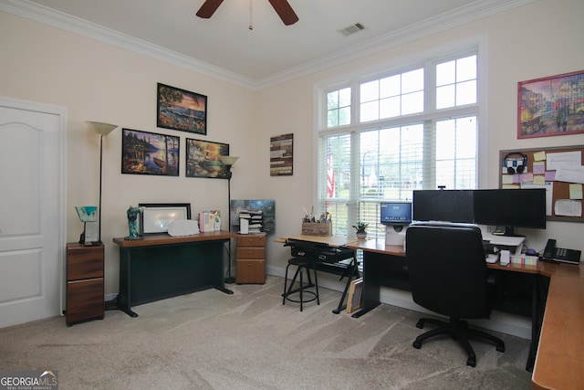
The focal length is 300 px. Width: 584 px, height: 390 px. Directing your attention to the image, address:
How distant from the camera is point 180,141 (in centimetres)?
420

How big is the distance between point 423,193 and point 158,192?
3.24 meters

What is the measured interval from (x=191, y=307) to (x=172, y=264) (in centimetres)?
68

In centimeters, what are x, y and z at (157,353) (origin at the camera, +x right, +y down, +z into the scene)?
(-109, 129, 245)

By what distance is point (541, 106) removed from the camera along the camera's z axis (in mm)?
2723

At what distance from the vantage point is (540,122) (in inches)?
107

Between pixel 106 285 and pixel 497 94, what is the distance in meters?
4.72

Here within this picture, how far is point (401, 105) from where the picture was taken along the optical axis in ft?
12.1

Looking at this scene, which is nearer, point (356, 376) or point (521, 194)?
point (356, 376)

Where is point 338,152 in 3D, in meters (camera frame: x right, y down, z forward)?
(0.66, -0.60, 4.22)

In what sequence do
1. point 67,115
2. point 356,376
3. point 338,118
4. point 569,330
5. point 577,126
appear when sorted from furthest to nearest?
point 338,118
point 67,115
point 577,126
point 356,376
point 569,330

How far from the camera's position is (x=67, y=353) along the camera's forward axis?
2426 mm

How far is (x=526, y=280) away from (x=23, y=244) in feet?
15.9

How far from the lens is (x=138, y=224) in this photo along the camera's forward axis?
344 cm

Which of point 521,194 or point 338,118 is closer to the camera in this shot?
point 521,194

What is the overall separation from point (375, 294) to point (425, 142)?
184 cm

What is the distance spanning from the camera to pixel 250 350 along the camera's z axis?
8.29 ft

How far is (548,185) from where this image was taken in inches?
105

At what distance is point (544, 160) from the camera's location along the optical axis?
2.69 metres

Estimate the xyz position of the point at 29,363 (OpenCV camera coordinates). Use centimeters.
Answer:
(-197, 127, 228)

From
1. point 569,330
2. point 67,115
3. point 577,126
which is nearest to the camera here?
point 569,330

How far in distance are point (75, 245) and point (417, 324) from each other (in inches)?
140
